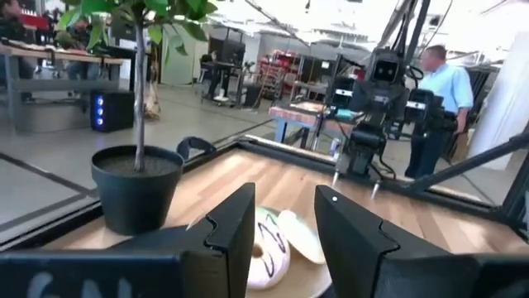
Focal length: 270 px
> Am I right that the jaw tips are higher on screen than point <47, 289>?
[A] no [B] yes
[B]
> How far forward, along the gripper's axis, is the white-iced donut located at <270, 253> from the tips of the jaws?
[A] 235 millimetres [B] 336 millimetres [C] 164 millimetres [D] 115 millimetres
[C]
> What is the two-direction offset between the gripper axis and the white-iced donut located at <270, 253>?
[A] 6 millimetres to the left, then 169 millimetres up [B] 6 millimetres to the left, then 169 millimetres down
[B]
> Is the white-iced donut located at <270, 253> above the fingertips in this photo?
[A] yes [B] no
[B]
